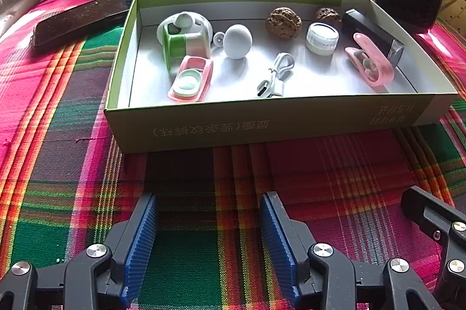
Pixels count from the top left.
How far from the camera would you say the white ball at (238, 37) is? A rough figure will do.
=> Around 18 centimetres.
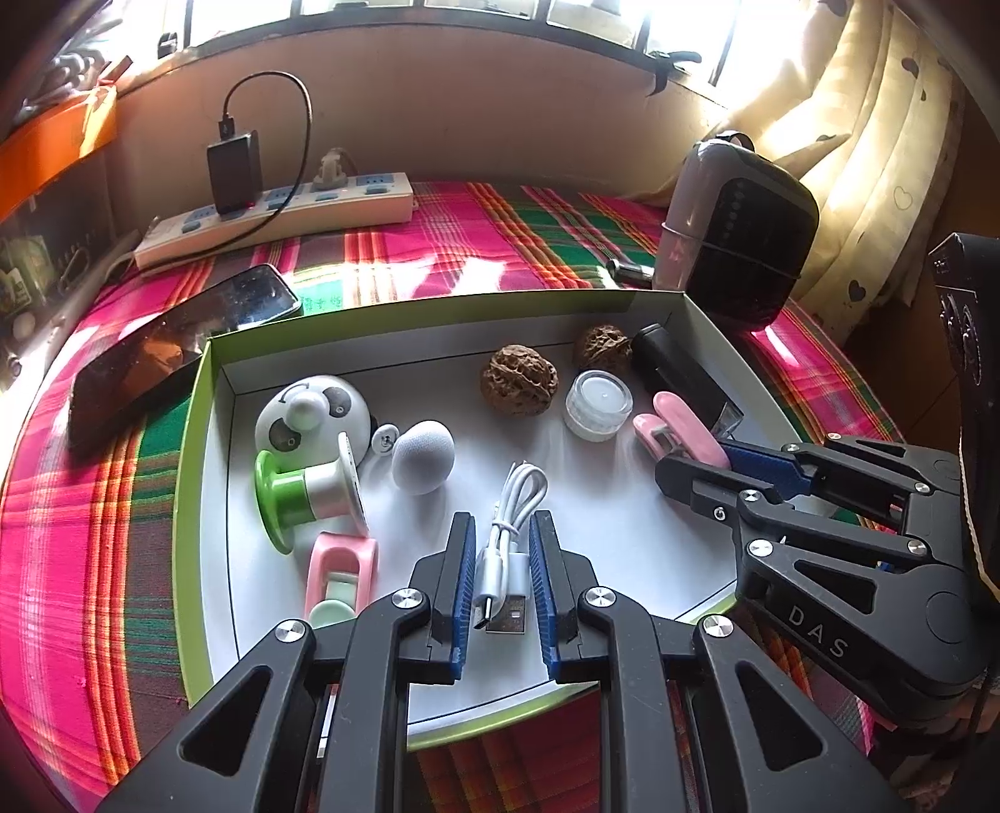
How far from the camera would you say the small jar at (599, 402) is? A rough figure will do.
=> Around 15 centimetres.
